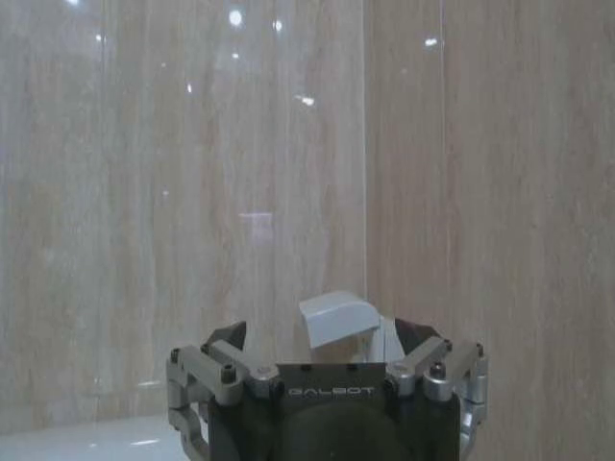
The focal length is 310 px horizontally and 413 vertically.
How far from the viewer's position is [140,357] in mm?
509

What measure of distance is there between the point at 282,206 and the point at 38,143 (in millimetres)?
402

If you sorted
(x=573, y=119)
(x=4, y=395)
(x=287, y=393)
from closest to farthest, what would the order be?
1. (x=287, y=393)
2. (x=573, y=119)
3. (x=4, y=395)

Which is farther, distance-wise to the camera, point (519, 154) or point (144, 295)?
point (144, 295)

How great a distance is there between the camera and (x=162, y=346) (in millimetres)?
518

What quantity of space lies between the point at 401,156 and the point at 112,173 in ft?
1.552

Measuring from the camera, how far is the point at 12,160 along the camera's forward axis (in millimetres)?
490

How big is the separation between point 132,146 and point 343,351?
449mm

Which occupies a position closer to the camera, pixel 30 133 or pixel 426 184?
pixel 426 184

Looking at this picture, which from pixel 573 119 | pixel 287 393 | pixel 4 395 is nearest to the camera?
pixel 287 393

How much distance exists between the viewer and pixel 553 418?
0.804 feet

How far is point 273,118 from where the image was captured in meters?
0.581

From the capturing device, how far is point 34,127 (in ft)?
1.636

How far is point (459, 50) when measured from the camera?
1.174ft

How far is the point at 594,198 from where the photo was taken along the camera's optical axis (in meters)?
0.219

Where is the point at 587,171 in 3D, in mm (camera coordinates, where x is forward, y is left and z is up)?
(224, -197, 37)

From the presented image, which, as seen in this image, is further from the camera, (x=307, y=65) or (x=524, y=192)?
(x=307, y=65)

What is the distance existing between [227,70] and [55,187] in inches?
12.51

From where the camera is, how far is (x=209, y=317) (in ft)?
1.760

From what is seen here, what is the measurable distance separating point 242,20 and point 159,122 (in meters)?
0.209

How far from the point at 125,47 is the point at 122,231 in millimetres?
241

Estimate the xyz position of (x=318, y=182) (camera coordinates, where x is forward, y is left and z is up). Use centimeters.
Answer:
(59.1, -1.1, 8.0)

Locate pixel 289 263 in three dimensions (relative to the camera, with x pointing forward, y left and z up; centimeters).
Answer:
(57.1, 4.1, -3.3)
